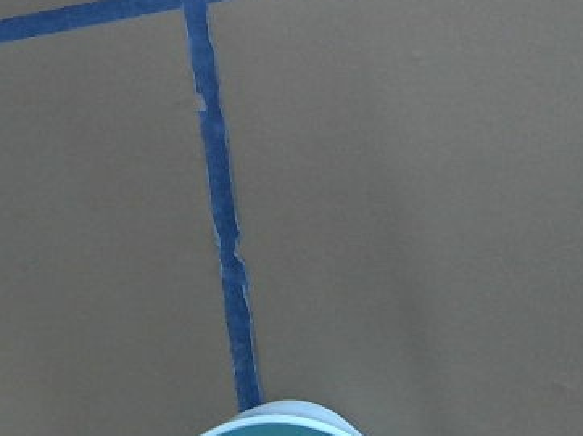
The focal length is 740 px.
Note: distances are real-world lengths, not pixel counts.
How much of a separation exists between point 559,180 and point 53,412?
0.20m

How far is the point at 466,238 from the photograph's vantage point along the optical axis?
0.907 ft

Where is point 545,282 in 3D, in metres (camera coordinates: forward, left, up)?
(0.275, -0.089, -0.022)

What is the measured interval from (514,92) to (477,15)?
32 mm

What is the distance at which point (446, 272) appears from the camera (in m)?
0.28

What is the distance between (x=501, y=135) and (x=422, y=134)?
28mm

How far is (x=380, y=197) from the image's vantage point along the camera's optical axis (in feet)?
0.92

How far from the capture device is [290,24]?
0.28 m

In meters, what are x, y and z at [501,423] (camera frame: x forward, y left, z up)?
(0.273, -0.072, -0.071)

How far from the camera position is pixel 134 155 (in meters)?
0.28

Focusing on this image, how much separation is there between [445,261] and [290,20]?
0.352 ft

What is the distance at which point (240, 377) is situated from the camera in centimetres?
27.8

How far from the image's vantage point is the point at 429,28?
281mm

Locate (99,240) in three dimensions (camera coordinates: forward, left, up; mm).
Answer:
(283, 74, -9)

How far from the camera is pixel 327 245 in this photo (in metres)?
0.28

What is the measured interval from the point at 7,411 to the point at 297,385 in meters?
0.11

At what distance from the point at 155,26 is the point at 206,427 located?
0.15m

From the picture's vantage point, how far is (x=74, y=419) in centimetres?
28.0
